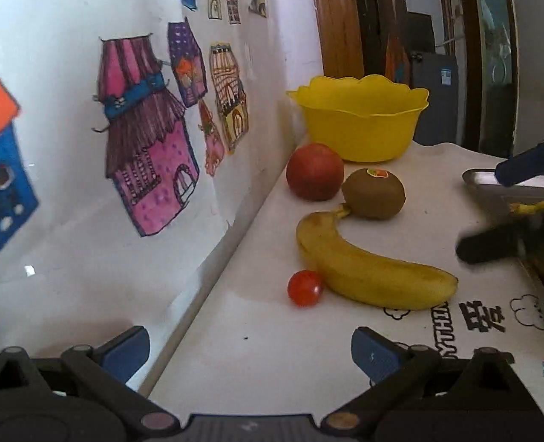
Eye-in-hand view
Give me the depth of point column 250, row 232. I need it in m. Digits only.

0.303

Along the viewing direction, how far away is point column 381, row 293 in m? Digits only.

0.196

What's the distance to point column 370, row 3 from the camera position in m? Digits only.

0.660

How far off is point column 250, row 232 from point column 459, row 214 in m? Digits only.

0.232

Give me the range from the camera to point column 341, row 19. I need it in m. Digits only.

0.469

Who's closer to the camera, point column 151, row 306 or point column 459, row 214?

point column 151, row 306

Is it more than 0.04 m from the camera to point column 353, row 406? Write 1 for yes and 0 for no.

1

